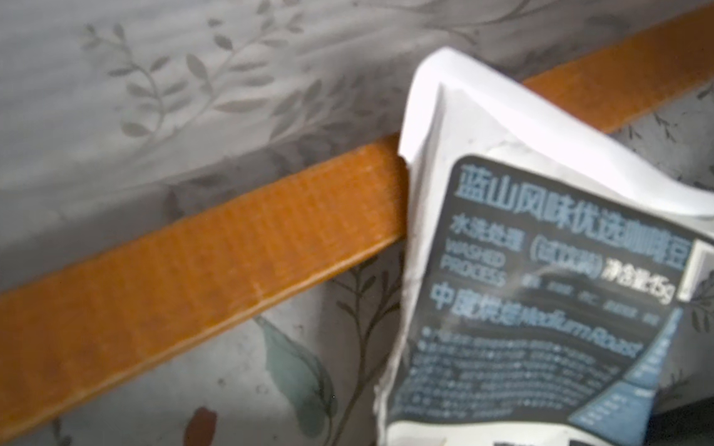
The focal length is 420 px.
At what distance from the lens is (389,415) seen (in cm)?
8.6

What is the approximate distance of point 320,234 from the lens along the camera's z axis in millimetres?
80

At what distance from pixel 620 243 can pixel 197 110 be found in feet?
0.32

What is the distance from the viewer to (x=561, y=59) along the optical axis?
13.5 cm

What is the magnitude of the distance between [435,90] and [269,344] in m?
0.06

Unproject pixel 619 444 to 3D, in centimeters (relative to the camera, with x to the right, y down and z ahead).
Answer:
(6.2, 4.9, 9.6)

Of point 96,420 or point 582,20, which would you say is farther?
point 582,20

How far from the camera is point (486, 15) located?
0.13 meters

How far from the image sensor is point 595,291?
8.9 centimetres

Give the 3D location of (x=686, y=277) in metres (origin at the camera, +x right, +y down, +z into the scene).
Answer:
(0.074, 0.012, 0.093)

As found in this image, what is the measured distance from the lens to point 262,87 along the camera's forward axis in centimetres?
10.5

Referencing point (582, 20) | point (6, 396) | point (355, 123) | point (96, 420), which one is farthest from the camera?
point (582, 20)

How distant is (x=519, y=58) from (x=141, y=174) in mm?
110

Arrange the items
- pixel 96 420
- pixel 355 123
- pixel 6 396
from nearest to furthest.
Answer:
pixel 6 396
pixel 96 420
pixel 355 123

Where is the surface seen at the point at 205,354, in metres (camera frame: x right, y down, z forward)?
(-0.034, 0.028, 0.093)

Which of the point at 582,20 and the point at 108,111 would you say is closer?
the point at 108,111

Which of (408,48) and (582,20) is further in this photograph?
(582,20)

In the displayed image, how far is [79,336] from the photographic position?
0.07 metres

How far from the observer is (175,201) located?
96mm

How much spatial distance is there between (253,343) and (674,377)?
0.13m

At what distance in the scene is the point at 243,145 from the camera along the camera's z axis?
10.2cm

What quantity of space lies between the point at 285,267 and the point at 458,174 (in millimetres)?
38

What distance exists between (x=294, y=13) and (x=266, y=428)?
0.314 ft
